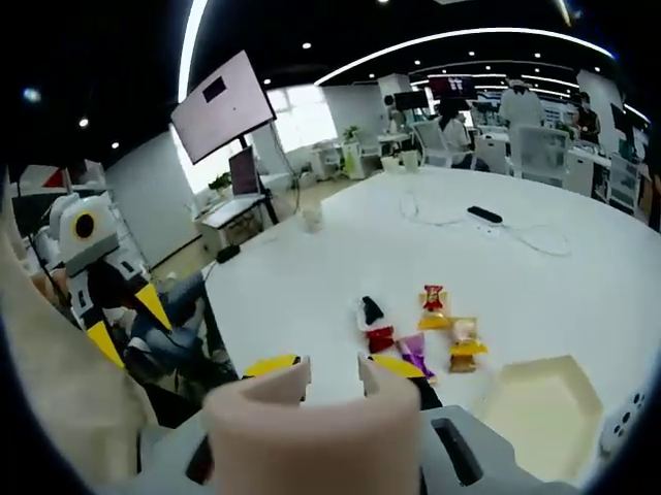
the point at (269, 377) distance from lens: 7.4 cm
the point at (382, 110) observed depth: 542.2 cm
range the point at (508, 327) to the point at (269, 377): 33.6 cm
